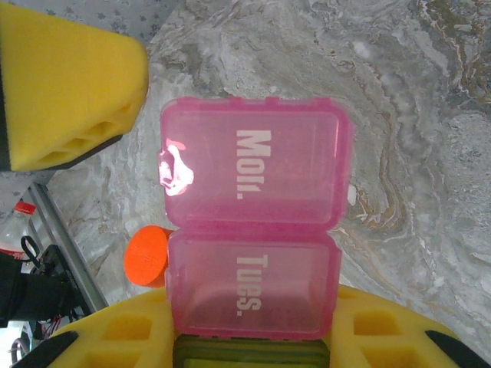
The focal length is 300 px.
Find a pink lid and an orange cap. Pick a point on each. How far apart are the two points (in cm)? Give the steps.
Pink lid: at (251, 164), depth ≈ 6.4 cm
Orange cap: at (146, 256), depth ≈ 24.8 cm
Difference in the image plane ≈ 10.6 cm
Depth difference = 24.8 - 6.4 = 18.4 cm
Total distance = √(difference in the image plane² + depth difference²) = √(10.6² + 18.4²) = 21.2 cm
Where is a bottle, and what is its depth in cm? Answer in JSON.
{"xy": [16, 229], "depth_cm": 60.0}
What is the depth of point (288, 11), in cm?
43.6
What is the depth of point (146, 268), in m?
0.244
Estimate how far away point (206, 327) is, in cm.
7.2
